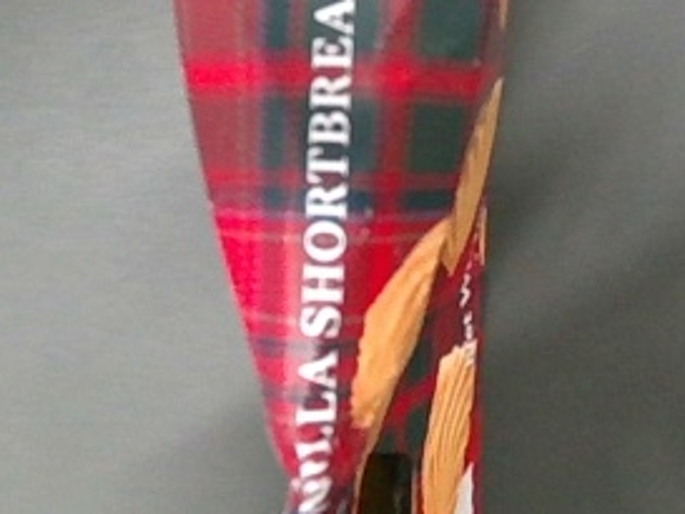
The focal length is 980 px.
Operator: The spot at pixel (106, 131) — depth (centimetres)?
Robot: Its depth is about 23.7 cm.
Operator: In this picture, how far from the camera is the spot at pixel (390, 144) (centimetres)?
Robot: It's 9.9 cm away.
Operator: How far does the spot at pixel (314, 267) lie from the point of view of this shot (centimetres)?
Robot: Roughly 10.1 cm from the viewpoint.
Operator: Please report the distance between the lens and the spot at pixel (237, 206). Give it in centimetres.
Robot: About 10.2 cm.
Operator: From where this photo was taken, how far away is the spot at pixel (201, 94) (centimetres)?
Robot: The spot at pixel (201, 94) sits about 10.0 cm away.
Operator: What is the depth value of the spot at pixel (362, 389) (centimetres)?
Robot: 10.6 cm.
